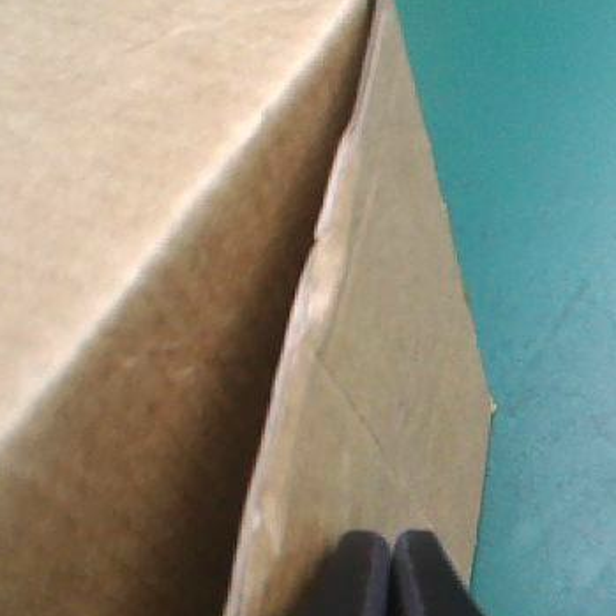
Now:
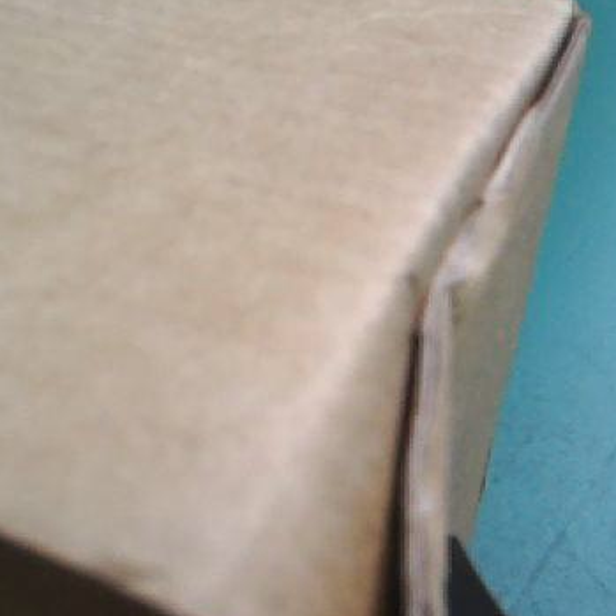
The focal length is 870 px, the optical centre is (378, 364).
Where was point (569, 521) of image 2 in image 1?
[592, 272]
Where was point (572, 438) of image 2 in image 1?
[600, 192]
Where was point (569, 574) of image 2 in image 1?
[589, 320]
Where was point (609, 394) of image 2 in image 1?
out of view
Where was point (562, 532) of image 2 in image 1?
[585, 282]
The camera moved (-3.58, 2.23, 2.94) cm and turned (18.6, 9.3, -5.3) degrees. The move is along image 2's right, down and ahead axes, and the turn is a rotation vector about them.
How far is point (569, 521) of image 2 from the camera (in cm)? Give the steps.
Same point in image 1: (592, 272)
Lens distortion: small
Corrected for the turn = (592, 272) rotated by (-18.6, -9.3, 5.3) degrees = (443, 571)
Parallax in x = 443 - 569 = -126 px
Pixels from centre = 443 - 378 = 65 px
Depth = (focal length × move right - pixels from centre × move ahead) / parallax = (870 × (-3.58) - 65 × 2.94) / (-126) = (-3114.6 - 191.1) / (-126) = -3305.7 / (-126) = 26.2 cm
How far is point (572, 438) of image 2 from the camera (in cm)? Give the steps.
Same point in image 1: (600, 192)
Lens distortion: small
Corrected for the turn = (600, 192) rotated by (-18.6, -9.3, 5.3) degrees = (454, 492)
Parallax in x = 454 - 572 = -118 px
Pixels from centre = 454 - 378 = 76 px
Depth = (focal length × move right - pixels from centre × move ahead) / parallax = (870 × (-3.58) - 76 × 2.94) / (-118) = (-3114.6 - 223.44) / (-118) = -3338.04 / (-118) = 28.3 cm
